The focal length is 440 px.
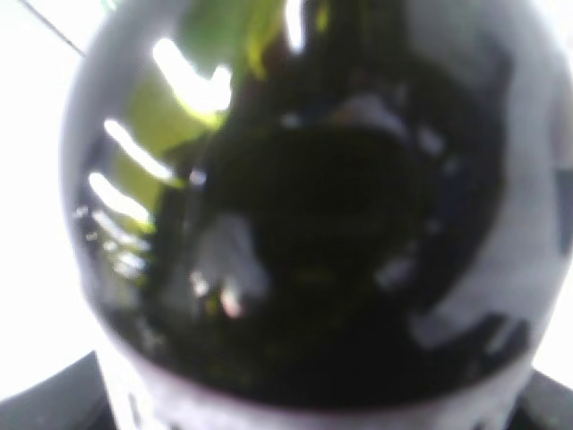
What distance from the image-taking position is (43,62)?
37.3cm

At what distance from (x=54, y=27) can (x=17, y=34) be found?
0.03m

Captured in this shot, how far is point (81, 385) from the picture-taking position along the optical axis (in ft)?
0.24

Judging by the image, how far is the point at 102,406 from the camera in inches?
2.62

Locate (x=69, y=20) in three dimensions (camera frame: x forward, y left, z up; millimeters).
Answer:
(367, 182, 150)

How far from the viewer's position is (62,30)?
369mm

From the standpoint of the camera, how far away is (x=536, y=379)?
75 millimetres

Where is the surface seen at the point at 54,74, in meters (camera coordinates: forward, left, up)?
(0.377, 0.200, 0.108)

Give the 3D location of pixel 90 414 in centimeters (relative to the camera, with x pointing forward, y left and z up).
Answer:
(6.4, 2.9, -3.1)

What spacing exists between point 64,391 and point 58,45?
376 millimetres

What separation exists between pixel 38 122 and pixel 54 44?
0.07m

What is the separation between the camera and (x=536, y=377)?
0.08m

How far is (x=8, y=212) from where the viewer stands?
1.366 feet

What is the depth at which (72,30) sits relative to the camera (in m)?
0.37

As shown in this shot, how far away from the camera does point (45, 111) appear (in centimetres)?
38.6
